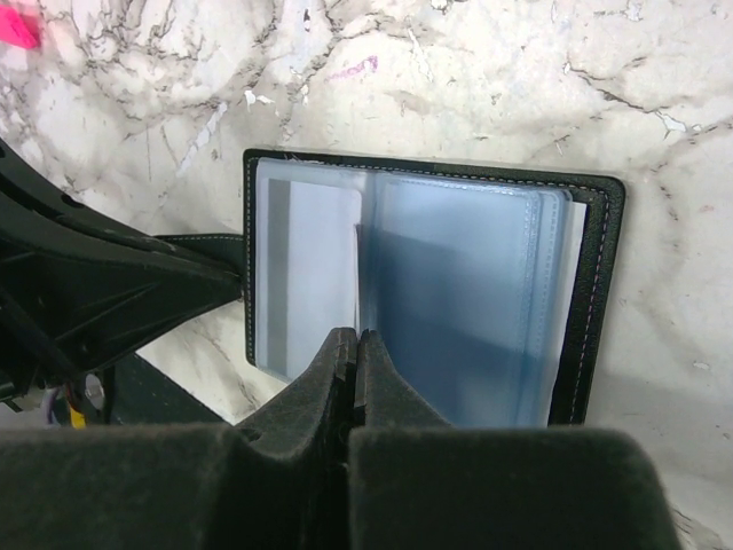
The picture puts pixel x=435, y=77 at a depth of 0.16 metres.
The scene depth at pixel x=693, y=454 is 0.13 metres.
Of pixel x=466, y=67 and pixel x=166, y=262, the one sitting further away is pixel x=166, y=262.
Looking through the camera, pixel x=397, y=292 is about 0.18 metres away.
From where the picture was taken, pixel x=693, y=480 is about 0.13 metres away.
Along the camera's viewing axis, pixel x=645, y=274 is 0.13 metres out.
